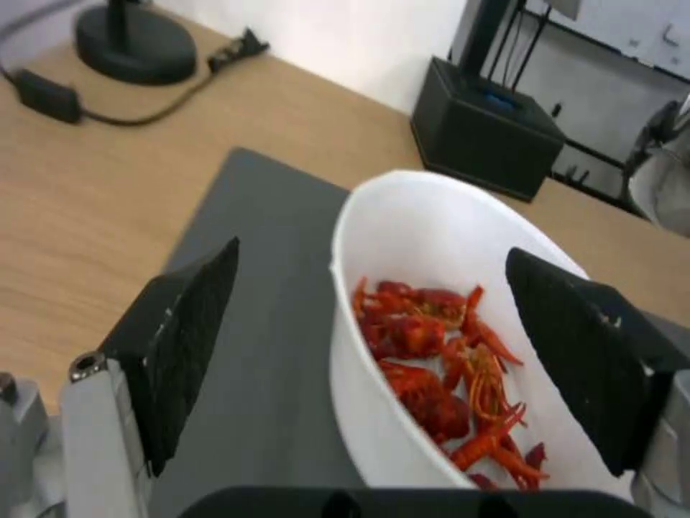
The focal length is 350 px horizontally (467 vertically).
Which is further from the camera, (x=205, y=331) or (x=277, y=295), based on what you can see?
(x=277, y=295)

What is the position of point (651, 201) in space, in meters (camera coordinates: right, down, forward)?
(1.619, -0.230, 1.802)

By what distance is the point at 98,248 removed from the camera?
0.967 ft

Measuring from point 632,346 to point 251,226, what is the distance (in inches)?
13.05

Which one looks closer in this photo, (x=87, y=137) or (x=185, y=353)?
(x=185, y=353)

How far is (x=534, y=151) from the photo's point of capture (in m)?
0.54

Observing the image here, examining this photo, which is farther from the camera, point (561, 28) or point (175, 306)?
point (561, 28)

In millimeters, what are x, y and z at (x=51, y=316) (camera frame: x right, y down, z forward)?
(-211, 31, 250)

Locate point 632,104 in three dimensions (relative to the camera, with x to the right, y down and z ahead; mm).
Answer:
(2257, -906, 2683)

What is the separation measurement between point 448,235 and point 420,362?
0.10 metres

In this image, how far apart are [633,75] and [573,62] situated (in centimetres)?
45.1

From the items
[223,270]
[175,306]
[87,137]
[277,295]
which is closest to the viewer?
[175,306]

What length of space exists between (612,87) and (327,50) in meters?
2.99

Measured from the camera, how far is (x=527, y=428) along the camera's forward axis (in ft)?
0.98

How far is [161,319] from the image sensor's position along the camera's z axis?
8.7 centimetres

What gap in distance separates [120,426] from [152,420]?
0.051 feet

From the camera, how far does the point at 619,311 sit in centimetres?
8.5

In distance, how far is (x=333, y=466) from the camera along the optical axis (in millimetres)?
248

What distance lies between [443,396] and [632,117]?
11.316ft

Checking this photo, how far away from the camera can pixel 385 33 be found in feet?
1.99

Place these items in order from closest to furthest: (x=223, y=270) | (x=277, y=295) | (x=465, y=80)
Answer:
1. (x=223, y=270)
2. (x=277, y=295)
3. (x=465, y=80)

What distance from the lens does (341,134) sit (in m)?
0.55

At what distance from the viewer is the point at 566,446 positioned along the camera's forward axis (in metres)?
0.26
